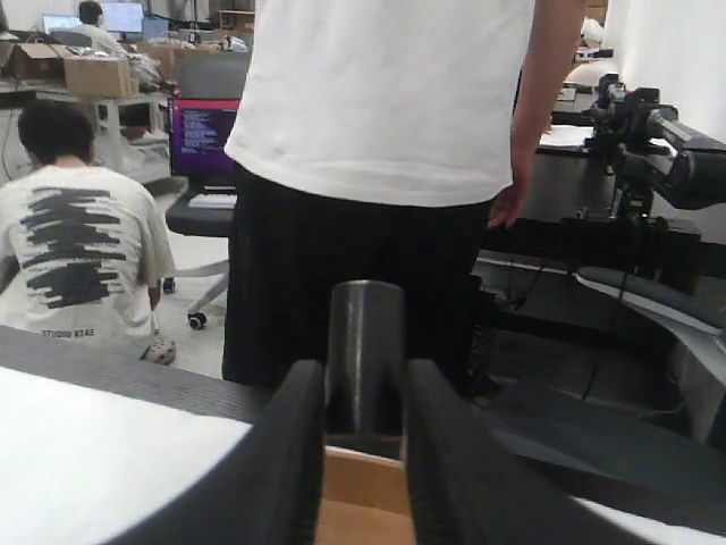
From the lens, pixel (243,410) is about 0.524 metres away.
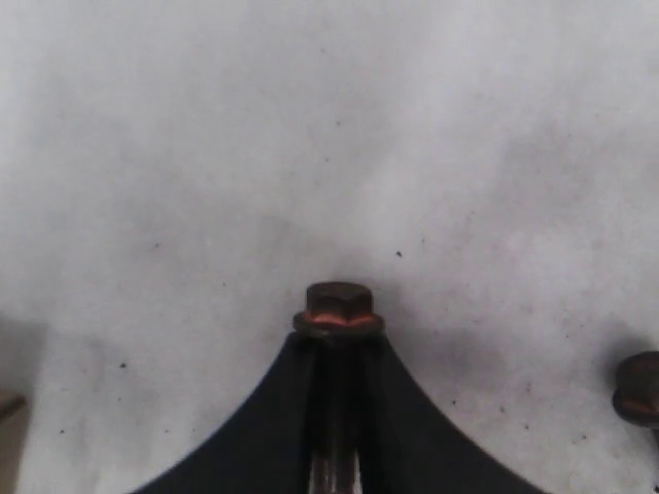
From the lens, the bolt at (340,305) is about 0.105 metres away.
